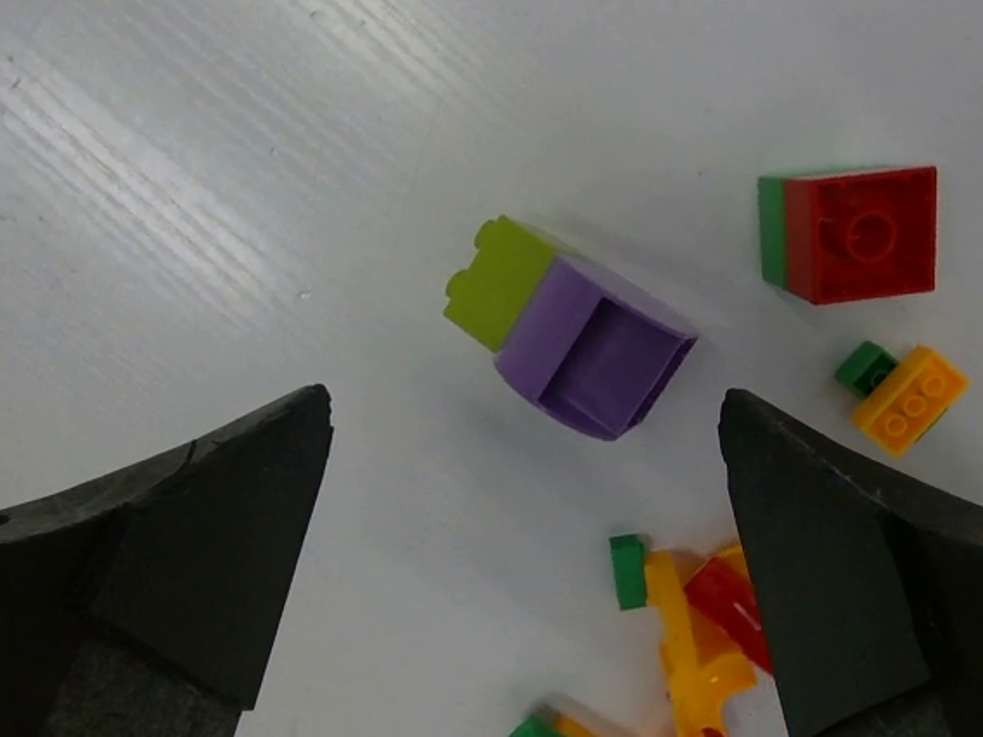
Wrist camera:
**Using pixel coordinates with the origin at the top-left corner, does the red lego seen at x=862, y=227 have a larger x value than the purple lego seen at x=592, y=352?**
yes

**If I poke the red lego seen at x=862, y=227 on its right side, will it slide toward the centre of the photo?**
yes

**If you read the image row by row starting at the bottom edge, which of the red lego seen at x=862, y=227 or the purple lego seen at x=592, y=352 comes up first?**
the purple lego

